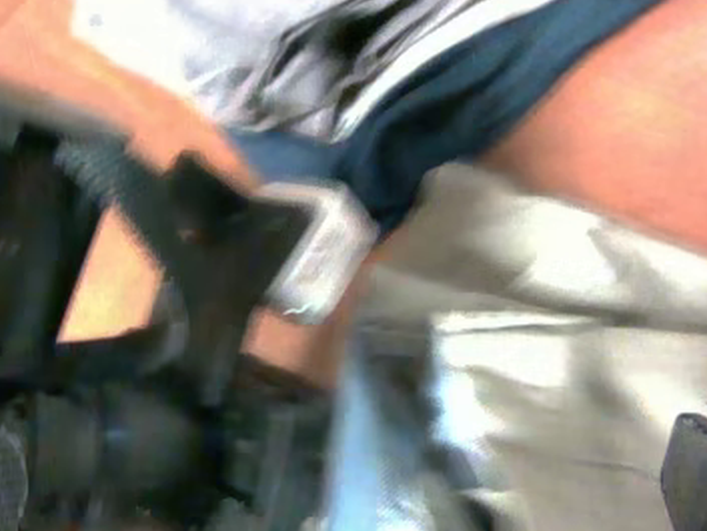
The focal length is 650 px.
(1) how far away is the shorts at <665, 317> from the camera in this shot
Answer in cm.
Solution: It's 26.6cm away.
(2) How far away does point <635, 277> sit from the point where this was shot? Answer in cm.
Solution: About 27.7cm.
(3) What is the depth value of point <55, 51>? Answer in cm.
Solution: Point <55, 51> sits about 53.8cm away.
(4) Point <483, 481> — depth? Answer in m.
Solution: That's 0.271m.
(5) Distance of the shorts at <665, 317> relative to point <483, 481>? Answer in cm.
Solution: Looks like 10.0cm.
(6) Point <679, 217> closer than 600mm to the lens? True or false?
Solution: true
